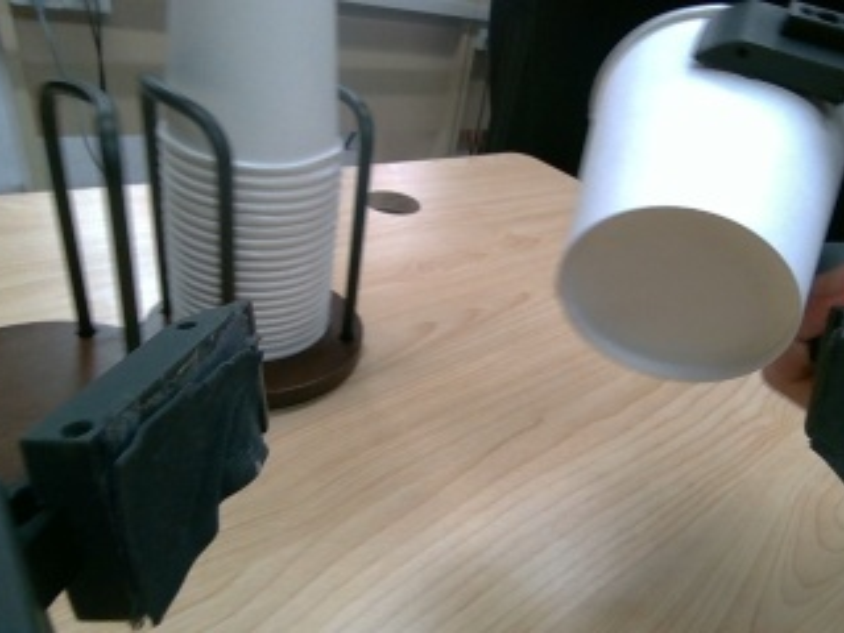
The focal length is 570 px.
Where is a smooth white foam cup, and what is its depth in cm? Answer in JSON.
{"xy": [716, 156], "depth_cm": 12.6}
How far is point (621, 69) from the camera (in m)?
0.158
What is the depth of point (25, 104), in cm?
120.0
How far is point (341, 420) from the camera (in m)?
0.269
